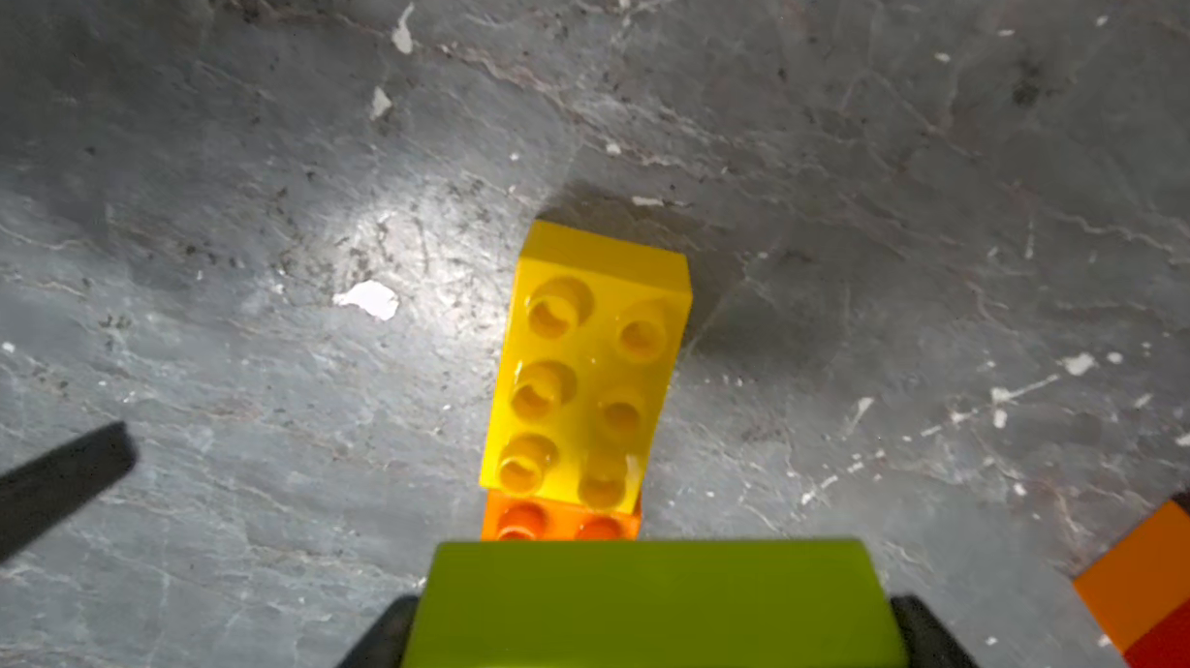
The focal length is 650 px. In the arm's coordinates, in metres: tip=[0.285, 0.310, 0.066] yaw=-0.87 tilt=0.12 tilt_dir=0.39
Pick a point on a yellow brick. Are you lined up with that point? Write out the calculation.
Yellow brick: pixel (587, 368)
Where the gripper would land: (669, 627)
Offset right in the image ≈ -0.014 m
Offset up in the image ≈ 0.021 m
Image right, in the arm's axes = (cos(yaw), sin(yaw)) = (cos(-0.87), sin(-0.87)) = (0.645, -0.764)
Image up, in the arm's axes = (-sin(yaw), cos(yaw)) = (0.764, 0.645)
Move = offset right × image right + offset up × image up = -0.014 × (0.645, -0.764) + 0.021 × (0.764, 0.645) = (0.007, 0.024) m
Goal = tip + move = (0.285, 0.310) + (0.007, 0.024) = (0.292, 0.334) m
Distance to move = √(0.007² + 0.024²) = 0.025 m
Lined up (within 0.02 m)? 0.025 ≥ 0.02, so no
